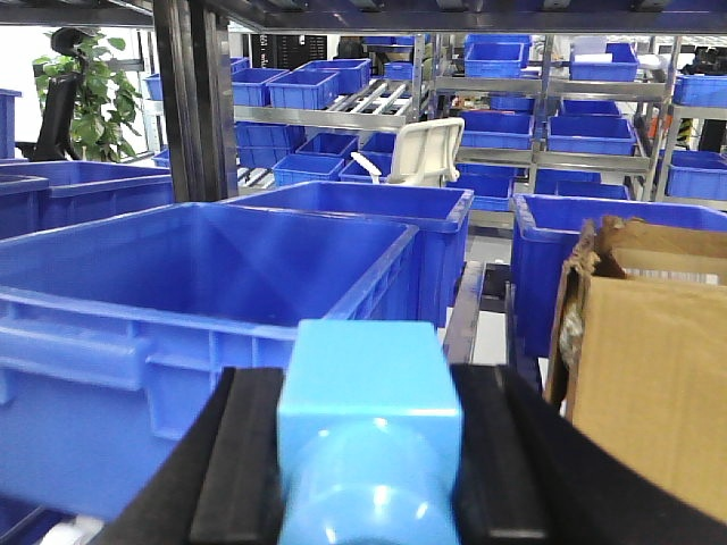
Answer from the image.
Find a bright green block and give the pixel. no bright green block visible
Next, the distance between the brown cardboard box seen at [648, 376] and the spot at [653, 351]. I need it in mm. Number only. 17
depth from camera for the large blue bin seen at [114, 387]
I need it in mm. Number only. 318
